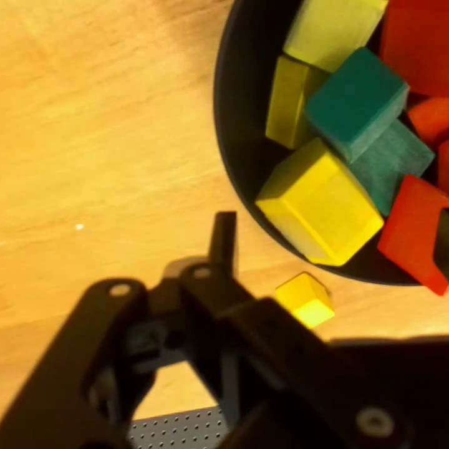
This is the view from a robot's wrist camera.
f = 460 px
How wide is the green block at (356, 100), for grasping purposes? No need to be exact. Approx. 38 mm
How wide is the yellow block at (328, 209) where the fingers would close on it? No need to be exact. Approx. 52 mm
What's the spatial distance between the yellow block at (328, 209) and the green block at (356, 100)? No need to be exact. Approx. 45 mm
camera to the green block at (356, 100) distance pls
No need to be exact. Approx. 185 mm
